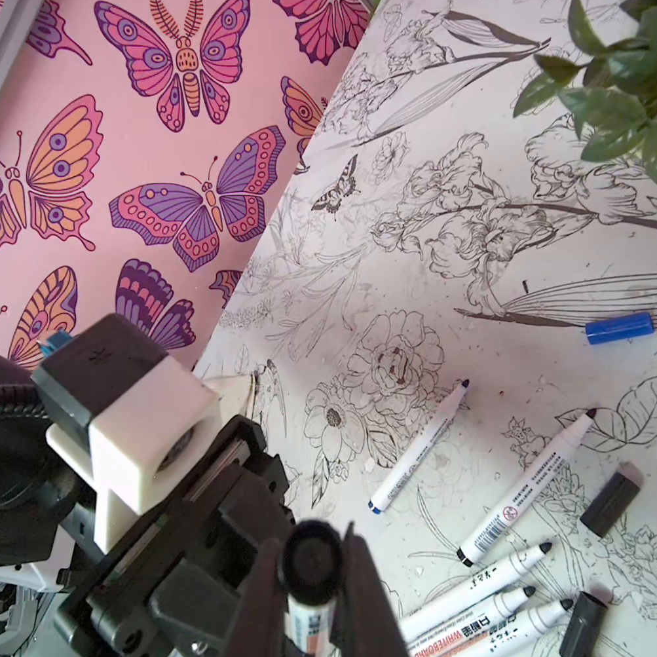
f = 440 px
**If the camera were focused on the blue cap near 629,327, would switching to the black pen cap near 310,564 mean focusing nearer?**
yes

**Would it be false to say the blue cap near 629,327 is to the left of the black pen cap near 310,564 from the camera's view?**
yes

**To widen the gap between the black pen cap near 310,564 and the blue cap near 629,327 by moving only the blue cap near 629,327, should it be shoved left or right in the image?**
right

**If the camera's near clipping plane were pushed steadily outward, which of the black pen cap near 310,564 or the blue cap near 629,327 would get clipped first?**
the black pen cap

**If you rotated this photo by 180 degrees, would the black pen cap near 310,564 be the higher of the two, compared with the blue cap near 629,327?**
yes

